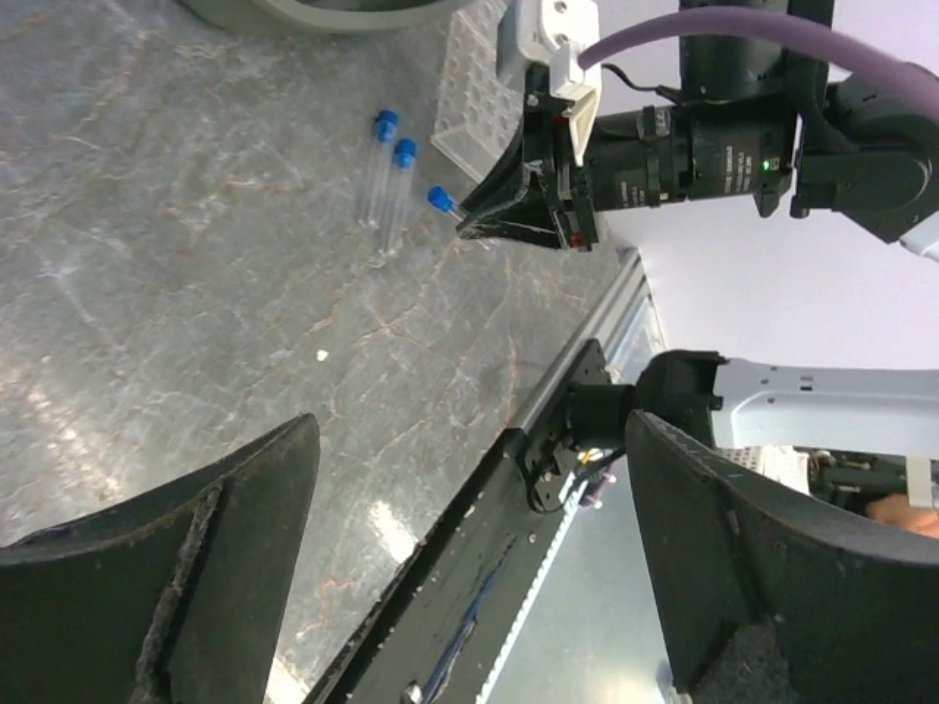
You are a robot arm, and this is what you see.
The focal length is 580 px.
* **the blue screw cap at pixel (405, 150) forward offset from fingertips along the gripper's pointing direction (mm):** 276
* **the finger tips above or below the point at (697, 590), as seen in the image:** above
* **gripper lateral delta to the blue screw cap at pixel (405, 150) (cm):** left: 5
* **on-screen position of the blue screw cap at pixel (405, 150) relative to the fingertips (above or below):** above
